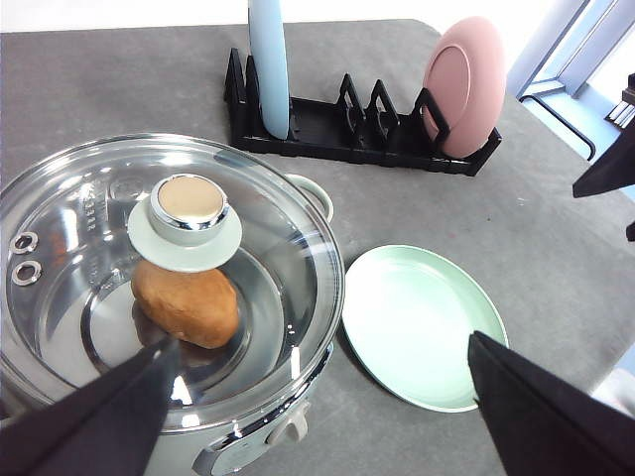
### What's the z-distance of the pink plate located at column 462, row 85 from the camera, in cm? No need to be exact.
about 65 cm

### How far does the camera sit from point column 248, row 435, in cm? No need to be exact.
about 28 cm

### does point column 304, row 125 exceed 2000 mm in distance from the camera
no

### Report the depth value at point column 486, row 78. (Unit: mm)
about 614 mm

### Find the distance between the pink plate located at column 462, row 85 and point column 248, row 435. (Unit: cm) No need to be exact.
about 56 cm

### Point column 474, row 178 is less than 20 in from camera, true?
no

